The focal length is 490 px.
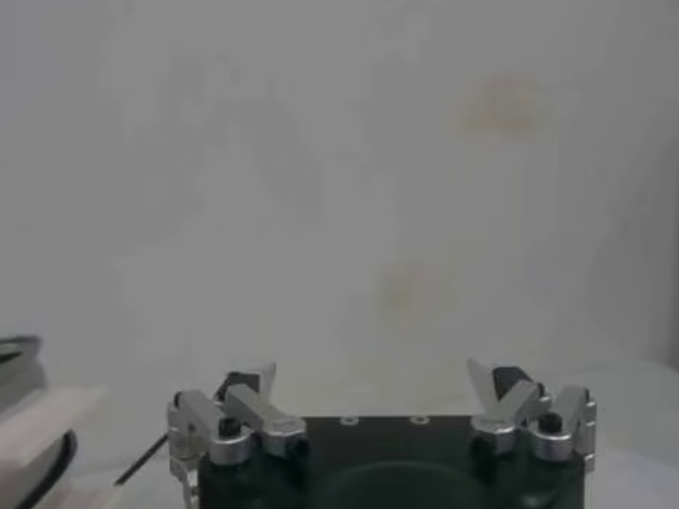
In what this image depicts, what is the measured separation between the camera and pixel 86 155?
1.782ft

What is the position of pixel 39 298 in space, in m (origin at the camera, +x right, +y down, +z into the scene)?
(-0.359, 0.053, 0.585)

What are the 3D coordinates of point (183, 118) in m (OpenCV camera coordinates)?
(-0.169, -0.147, 0.532)

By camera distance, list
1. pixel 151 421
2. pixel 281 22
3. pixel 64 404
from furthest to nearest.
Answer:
1. pixel 151 421
2. pixel 281 22
3. pixel 64 404

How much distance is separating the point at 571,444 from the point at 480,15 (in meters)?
0.484

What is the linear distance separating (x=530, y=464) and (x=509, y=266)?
428mm

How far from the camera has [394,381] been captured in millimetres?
566

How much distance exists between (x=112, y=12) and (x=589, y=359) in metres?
0.656

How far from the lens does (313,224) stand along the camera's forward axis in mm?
542

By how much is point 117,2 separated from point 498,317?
0.540m

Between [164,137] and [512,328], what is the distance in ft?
1.459

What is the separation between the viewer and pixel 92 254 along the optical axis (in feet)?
1.865

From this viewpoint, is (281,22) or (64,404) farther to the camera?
(281,22)

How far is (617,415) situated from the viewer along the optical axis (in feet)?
1.499

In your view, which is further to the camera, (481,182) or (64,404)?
(481,182)

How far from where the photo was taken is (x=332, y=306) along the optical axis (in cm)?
55.5

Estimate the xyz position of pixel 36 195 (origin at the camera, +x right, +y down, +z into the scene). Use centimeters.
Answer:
(-34.7, -6.7, 56.1)

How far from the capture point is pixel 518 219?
53.5cm

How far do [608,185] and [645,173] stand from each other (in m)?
0.042

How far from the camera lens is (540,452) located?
0.142 metres

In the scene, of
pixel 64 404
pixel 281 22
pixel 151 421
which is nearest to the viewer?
pixel 64 404

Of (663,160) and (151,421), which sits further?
(151,421)

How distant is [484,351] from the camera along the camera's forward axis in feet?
1.832
